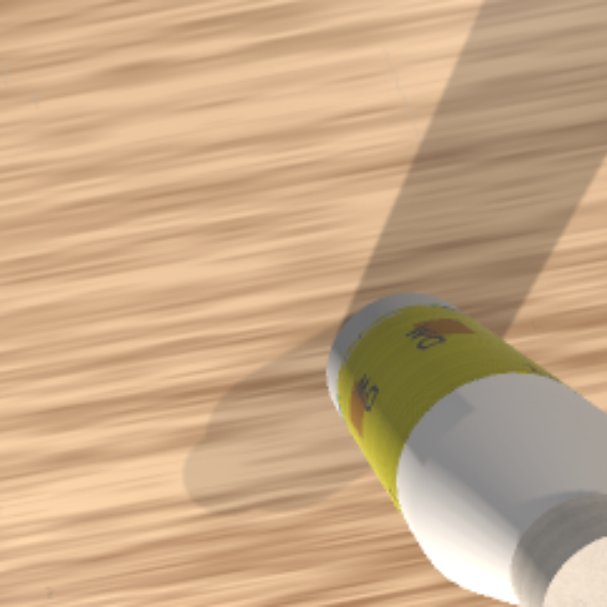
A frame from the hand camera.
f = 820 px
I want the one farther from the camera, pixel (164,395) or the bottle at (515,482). I'd go with pixel (164,395).
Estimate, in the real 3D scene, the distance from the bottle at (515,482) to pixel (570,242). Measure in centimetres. About 12.5 cm, straight-line.
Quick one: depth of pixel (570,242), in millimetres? I'd say 276 mm.
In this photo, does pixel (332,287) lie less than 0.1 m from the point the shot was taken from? no
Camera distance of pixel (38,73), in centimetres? It's 23.0 cm away.
